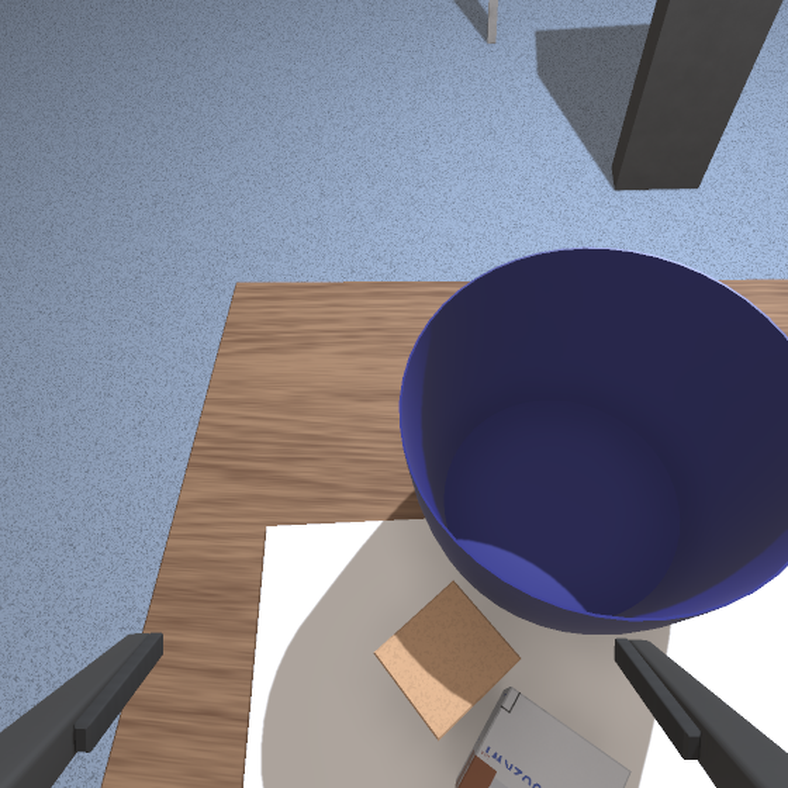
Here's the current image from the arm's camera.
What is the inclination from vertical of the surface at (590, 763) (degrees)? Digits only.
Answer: 90
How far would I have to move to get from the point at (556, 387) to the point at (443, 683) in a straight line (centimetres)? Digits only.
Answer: 22.1
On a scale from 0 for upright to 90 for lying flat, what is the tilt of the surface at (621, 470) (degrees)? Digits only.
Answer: 90
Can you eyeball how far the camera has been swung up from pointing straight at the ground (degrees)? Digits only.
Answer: 29
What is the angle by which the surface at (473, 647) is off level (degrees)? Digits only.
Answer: 0
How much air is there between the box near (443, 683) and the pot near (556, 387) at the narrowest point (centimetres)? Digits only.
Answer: 0.7
